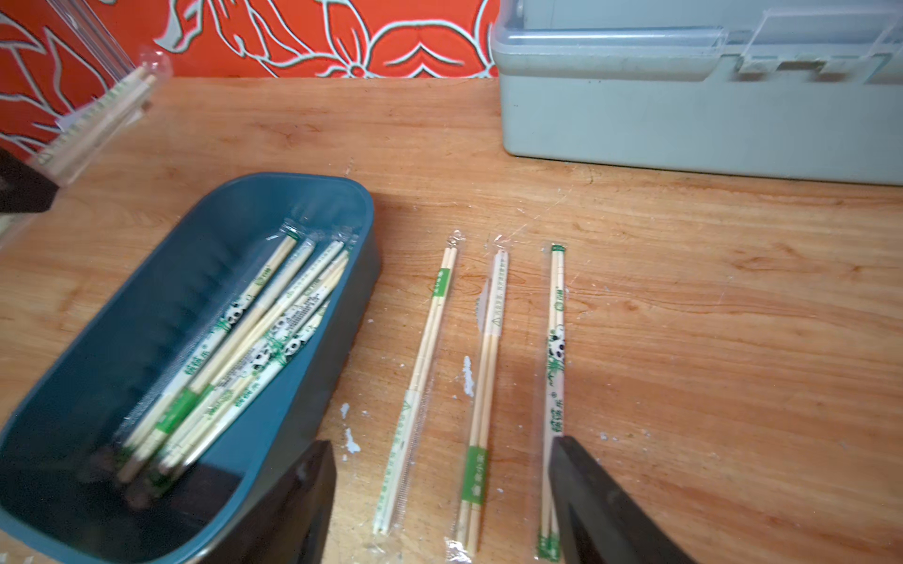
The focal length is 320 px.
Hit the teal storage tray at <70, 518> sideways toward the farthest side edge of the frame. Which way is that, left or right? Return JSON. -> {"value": "right"}
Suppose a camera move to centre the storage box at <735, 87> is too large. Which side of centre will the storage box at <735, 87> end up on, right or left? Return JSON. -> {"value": "left"}
